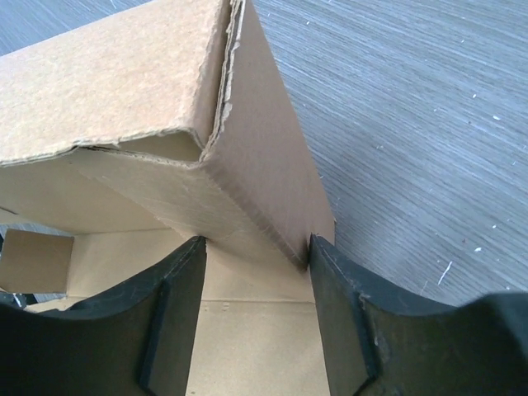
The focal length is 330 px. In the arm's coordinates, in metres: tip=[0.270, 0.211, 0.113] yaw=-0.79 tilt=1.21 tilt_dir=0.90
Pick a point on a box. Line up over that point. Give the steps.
Box: at (149, 120)
Going straight down, the gripper lands at: (254, 240)
Error right in the image ≈ 0.002 m
Error up in the image ≈ 0.015 m
Image right, in the arm's axes = (cos(yaw), sin(yaw)) = (cos(-0.79), sin(-0.79)) = (0.704, -0.710)
Image up, in the arm's axes = (-sin(yaw), cos(yaw)) = (0.710, 0.704)
Move = error right × image right + error up × image up = 0.002 × (0.704, -0.710) + 0.015 × (0.710, 0.704) = (0.012, 0.009) m
New position = tip + move = (0.270, 0.211) + (0.012, 0.009) = (0.282, 0.220) m
Distance to move = √(0.012² + 0.009²) = 0.015 m
Lined up before moving (within 0.02 m)? 0.015 < 0.02, so yes
